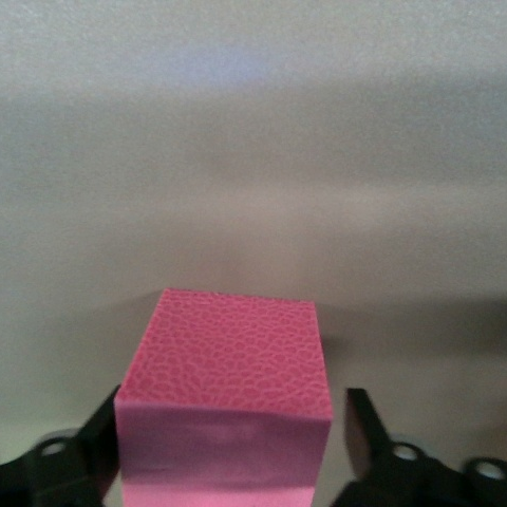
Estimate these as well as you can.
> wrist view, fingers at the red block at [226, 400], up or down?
up
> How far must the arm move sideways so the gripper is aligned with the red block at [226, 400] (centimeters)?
left 0.1 cm
